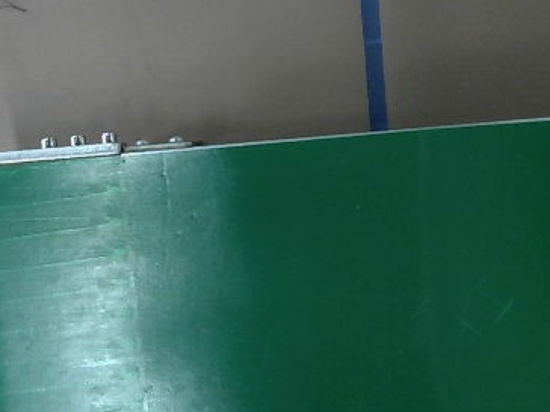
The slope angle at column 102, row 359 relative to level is 2°.
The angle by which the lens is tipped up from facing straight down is 5°.
